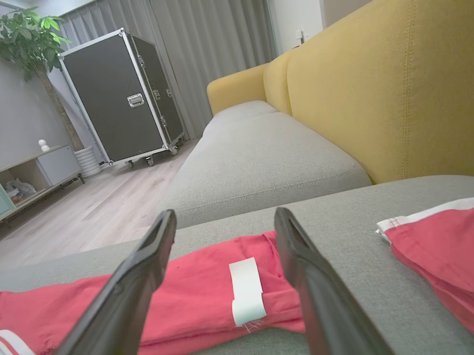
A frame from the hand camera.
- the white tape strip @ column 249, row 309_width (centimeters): 2.5
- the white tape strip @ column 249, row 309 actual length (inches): 2.2
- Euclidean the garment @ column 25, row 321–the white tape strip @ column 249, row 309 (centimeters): 25.7
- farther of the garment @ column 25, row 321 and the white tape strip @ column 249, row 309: garment
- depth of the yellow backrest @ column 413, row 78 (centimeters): 42.3
